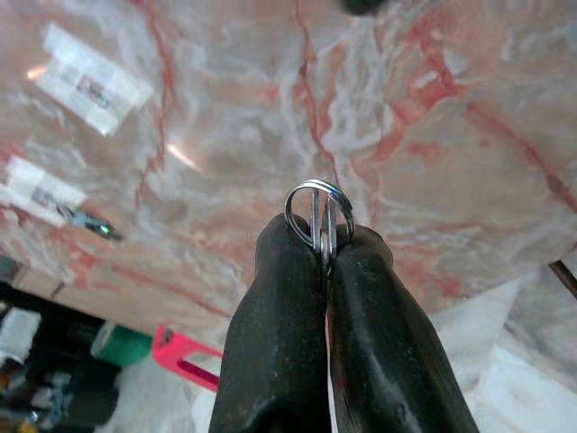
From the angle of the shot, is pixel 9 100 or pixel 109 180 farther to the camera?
pixel 109 180

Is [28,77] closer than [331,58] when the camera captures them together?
No

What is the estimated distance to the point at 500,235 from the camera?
0.532 metres

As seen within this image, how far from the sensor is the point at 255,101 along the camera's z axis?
16.25 inches

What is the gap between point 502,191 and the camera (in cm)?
47.7

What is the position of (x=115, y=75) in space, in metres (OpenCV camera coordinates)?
(-0.196, -0.160, 0.400)

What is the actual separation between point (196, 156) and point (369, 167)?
22.6cm

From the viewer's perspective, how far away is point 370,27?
353 mm

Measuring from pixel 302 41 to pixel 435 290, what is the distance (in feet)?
1.572

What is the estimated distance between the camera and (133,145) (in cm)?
46.2

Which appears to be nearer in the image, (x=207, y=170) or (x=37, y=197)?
(x=207, y=170)

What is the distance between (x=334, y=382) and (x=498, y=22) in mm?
404

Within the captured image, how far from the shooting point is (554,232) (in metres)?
0.519

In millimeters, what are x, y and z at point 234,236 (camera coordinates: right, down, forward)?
(-87, 31, 566)

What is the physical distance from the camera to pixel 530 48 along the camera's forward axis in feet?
1.171

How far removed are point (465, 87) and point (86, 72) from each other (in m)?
0.422

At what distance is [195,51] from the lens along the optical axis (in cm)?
37.9

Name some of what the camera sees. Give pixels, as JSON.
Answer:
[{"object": "key ring", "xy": [317, 212]}]
